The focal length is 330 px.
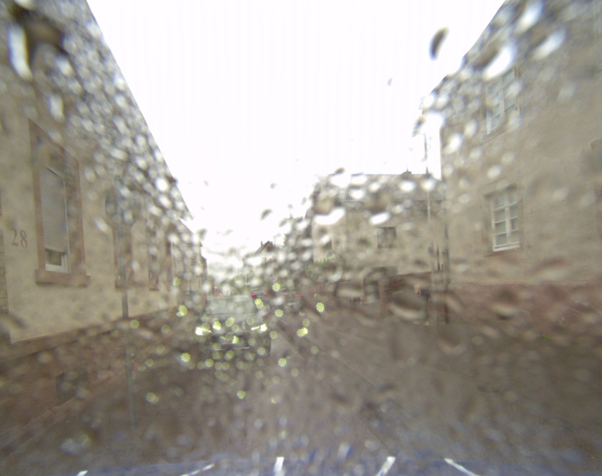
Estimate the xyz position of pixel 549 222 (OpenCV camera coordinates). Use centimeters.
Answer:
(502, -24, 717)

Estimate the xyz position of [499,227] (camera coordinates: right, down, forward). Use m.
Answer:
(4.99, -0.21, 8.81)

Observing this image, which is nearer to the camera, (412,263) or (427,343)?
(427,343)

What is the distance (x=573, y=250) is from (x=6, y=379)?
356 inches

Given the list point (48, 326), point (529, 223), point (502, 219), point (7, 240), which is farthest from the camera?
point (502, 219)

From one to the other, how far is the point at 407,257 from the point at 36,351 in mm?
20853

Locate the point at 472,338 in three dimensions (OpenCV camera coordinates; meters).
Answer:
(4.41, 2.62, 8.49)

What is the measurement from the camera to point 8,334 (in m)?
3.26

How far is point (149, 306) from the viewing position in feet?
29.8

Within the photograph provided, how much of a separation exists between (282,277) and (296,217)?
17721 mm

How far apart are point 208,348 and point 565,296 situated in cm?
719

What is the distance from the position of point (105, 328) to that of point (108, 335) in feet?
0.72

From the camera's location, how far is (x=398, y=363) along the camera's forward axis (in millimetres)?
6469

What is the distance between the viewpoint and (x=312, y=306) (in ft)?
75.5

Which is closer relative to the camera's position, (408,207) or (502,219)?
(502,219)

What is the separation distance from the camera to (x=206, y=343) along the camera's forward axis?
6726 millimetres

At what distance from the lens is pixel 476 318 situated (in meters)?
9.03

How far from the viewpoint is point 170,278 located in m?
13.0

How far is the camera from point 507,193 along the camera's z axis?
8.40m

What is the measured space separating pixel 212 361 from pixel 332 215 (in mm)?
17582

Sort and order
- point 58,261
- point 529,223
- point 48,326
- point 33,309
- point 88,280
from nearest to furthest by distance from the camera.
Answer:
1. point 33,309
2. point 48,326
3. point 58,261
4. point 88,280
5. point 529,223

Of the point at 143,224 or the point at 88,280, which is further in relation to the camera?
the point at 143,224

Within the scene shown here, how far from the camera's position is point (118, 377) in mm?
3297
